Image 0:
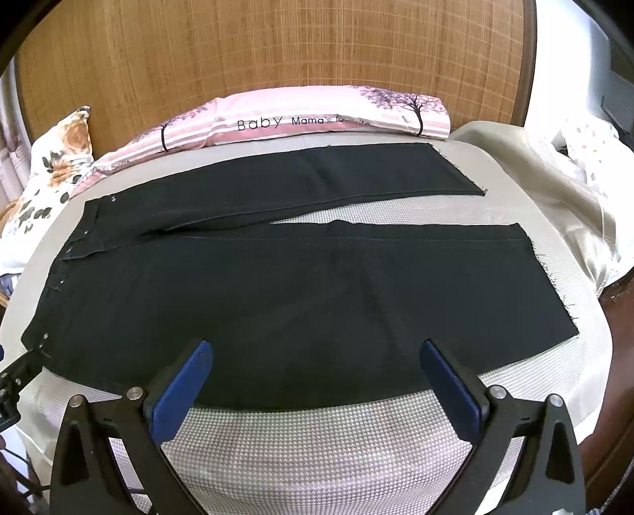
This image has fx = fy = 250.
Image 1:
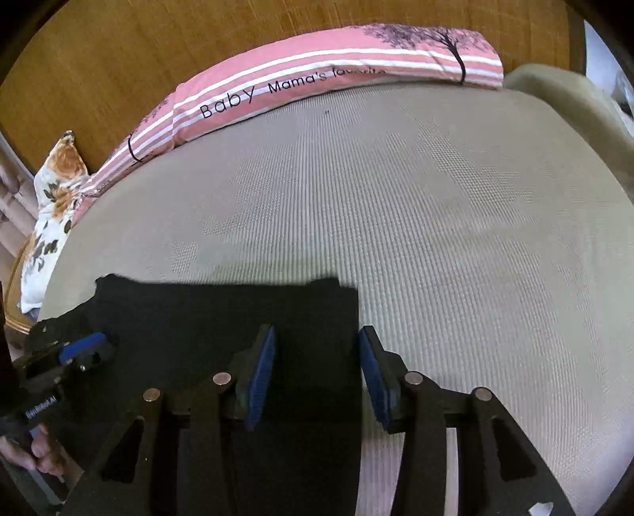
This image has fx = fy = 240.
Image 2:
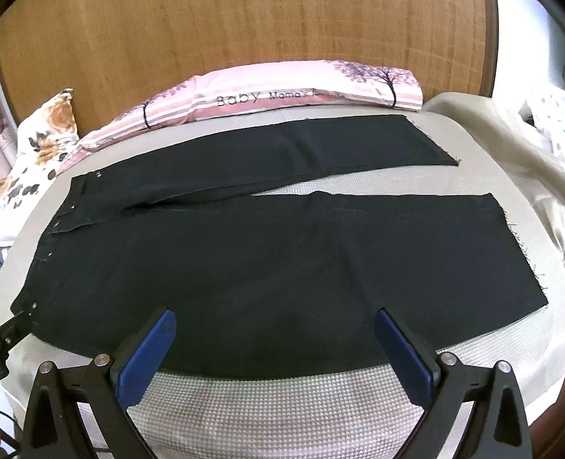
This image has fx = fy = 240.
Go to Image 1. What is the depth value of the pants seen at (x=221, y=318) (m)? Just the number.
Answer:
0.145
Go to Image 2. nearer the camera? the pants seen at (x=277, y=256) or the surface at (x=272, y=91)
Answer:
pants seen at (x=277, y=256)
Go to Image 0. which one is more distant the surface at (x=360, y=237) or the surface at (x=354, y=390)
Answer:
surface at (x=360, y=237)
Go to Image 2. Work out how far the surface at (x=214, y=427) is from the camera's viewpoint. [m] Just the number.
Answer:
0.124
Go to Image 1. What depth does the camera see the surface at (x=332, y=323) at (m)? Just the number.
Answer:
0.127
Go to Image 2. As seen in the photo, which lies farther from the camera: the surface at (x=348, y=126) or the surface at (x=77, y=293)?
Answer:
surface at (x=348, y=126)
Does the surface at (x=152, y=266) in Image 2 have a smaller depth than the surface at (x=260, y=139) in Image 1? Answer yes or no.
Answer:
yes
